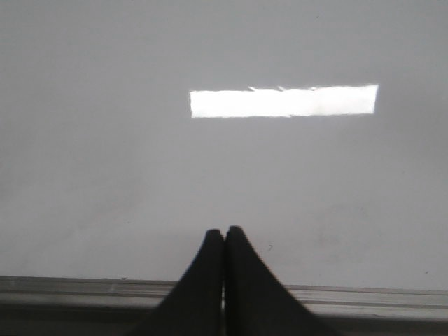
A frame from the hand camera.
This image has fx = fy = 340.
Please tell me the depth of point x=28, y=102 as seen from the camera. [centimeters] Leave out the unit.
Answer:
29.7
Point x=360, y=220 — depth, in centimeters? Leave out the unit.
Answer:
24.6
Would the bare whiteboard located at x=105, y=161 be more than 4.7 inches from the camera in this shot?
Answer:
Yes
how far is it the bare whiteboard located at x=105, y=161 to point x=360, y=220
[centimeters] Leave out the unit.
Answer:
19.9
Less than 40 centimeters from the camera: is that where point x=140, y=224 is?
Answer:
Yes
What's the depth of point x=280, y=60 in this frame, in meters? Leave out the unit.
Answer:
0.292
